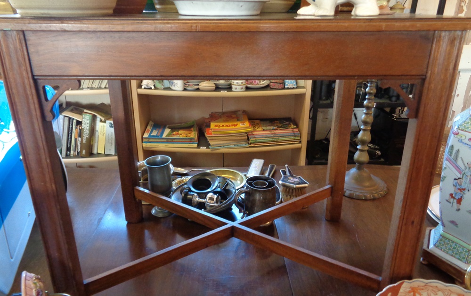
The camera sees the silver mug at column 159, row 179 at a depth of 134.2 cm.
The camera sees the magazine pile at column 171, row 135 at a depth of 217.0 cm.
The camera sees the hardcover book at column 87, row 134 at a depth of 216.0 cm.
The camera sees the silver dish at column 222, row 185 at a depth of 136.9 cm.
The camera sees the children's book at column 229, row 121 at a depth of 220.9 cm.
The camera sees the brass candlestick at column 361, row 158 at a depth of 140.0 cm.
